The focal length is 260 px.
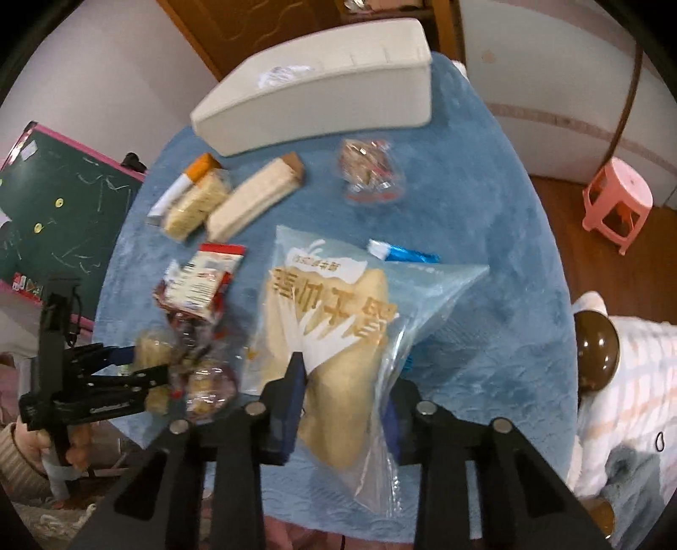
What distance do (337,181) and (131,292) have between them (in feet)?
1.074

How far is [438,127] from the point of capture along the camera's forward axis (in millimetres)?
222

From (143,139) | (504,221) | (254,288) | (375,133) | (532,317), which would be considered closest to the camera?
(532,317)

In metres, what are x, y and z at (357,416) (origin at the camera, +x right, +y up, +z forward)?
(0.008, -0.052, 0.099)

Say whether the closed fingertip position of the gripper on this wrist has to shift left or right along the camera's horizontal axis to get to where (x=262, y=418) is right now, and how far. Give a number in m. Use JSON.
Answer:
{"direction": "left", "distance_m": 0.025}

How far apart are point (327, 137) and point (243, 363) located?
254 millimetres

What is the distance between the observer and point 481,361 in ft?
0.473

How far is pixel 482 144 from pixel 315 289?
22.4cm

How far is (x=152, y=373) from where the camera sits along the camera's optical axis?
0.572 ft

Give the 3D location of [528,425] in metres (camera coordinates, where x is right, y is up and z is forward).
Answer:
(0.123, -0.087, 0.117)

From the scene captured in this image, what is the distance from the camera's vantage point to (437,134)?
21.9 centimetres

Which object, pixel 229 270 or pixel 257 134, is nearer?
pixel 229 270

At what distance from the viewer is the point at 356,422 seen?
0.100 metres

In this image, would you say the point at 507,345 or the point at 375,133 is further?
the point at 375,133

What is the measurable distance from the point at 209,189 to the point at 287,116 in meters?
0.118

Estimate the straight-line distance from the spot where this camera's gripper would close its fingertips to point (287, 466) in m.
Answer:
0.105

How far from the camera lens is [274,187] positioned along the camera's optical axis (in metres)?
0.235

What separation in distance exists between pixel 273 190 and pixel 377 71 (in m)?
0.152

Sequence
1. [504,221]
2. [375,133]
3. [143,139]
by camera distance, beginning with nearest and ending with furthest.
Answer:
[504,221] < [375,133] < [143,139]

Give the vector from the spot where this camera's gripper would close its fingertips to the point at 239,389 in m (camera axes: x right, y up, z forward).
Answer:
(-0.081, -0.042, 0.057)

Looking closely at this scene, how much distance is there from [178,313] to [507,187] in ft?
1.066

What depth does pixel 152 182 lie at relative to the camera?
1.321ft

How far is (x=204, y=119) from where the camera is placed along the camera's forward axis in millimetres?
235

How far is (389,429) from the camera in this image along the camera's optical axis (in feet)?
0.253

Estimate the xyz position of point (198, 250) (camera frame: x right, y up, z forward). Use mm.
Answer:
(-150, 43, 245)

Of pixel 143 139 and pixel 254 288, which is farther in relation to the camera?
pixel 143 139

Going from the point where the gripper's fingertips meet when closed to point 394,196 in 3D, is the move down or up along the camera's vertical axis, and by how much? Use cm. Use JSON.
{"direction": "up", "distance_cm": 11.2}
